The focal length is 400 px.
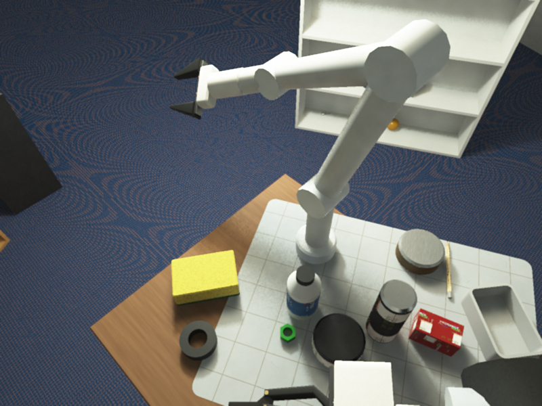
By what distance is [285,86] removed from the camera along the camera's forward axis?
0.65 metres

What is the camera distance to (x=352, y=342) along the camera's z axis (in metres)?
0.64

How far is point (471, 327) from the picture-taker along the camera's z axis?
692 millimetres

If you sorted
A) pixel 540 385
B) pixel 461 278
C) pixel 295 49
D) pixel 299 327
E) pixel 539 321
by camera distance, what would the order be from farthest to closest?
1. pixel 295 49
2. pixel 539 321
3. pixel 461 278
4. pixel 299 327
5. pixel 540 385

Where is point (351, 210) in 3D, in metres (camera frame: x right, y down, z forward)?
(0.371, 0.033, 1.864)

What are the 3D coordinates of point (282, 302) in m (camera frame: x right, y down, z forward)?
(0.020, 0.179, 0.725)

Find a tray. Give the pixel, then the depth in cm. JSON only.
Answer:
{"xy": [501, 323], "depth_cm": 69.3}

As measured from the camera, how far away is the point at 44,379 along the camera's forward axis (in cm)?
141.9

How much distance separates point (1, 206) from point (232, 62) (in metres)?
1.56

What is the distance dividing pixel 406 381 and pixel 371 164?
4.951 ft

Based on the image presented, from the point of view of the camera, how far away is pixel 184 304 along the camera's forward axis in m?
0.72

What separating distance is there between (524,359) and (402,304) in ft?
0.68

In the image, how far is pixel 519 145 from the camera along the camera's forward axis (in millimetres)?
2114

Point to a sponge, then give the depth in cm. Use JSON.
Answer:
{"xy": [204, 278], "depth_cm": 71.1}

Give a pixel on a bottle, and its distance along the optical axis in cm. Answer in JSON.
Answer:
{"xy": [303, 293], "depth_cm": 63.5}

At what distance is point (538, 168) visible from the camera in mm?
2012

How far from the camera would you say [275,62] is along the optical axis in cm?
67.7

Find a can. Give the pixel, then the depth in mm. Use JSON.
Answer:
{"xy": [419, 252], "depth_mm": 745}

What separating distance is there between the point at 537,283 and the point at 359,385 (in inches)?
60.85

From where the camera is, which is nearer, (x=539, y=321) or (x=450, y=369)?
(x=450, y=369)

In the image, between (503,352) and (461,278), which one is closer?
(503,352)
